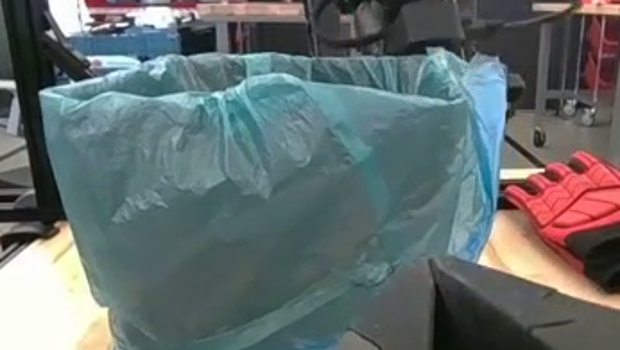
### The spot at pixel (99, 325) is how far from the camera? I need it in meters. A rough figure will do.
0.53 meters

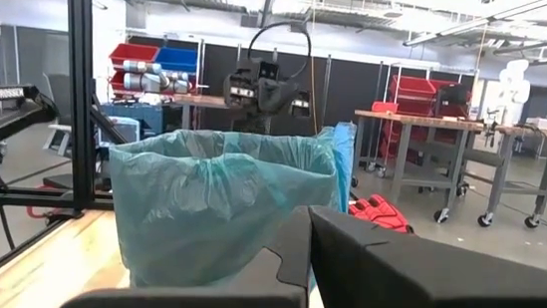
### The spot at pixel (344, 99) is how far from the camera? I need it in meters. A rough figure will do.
4.94 meters

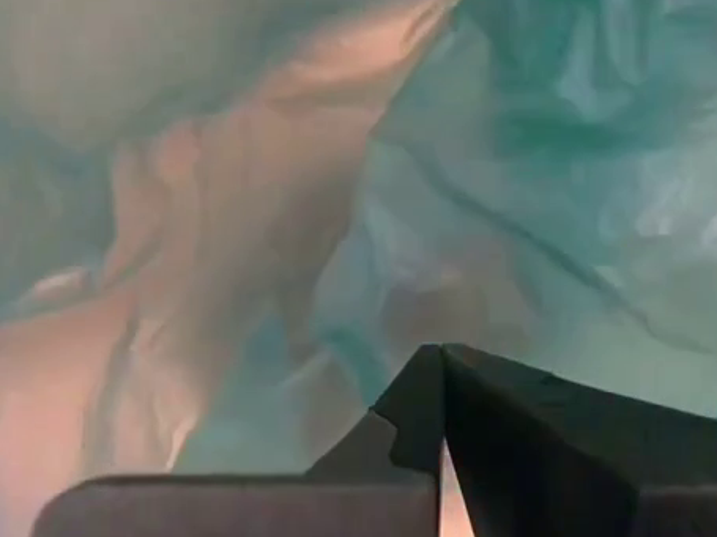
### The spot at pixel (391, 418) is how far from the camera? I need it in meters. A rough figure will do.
0.07 meters

